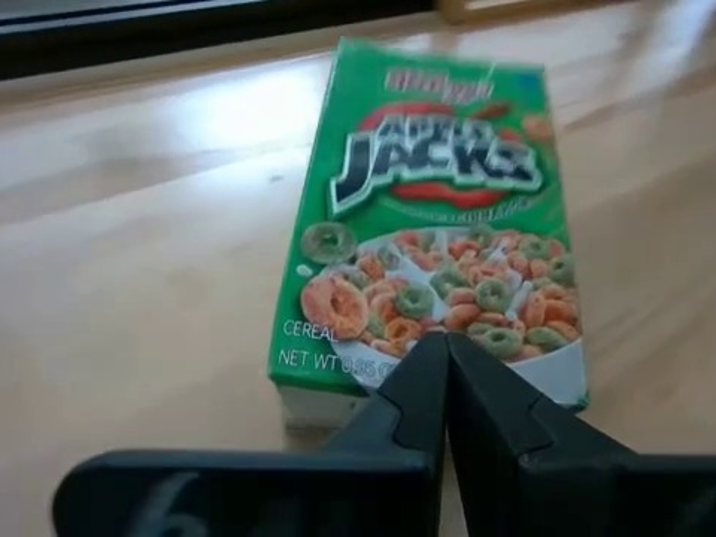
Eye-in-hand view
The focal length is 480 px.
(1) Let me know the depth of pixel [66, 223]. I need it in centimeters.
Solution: 17.4 centimeters
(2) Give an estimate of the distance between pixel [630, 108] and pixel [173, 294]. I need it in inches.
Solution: 9.3 inches
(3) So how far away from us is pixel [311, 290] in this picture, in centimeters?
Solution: 12.0 centimeters
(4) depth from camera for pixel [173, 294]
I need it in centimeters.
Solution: 15.8 centimeters
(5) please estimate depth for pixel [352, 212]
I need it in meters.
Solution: 0.133 meters
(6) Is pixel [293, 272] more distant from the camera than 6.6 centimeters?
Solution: Yes
